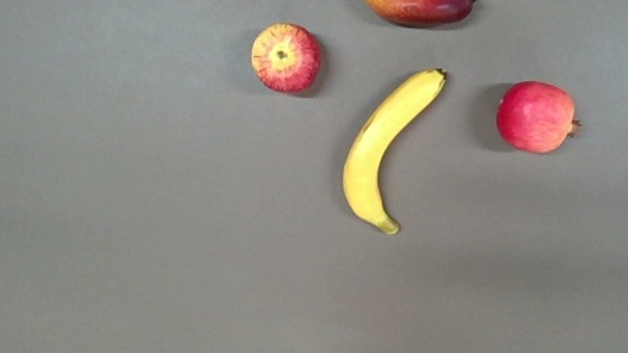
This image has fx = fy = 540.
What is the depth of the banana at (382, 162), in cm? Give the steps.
True span ≈ 16.5 cm
Edge pixels: (364, 220), (409, 77)
Span in pixels = √((409 - 364)² + (220 - 77)²) = 150 px
Depth = focal length · true span / span in pixels = 540 · 16.5 / 150 = 59.4 cm
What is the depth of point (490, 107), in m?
0.61
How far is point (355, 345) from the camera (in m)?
0.67
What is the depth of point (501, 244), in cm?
64.4
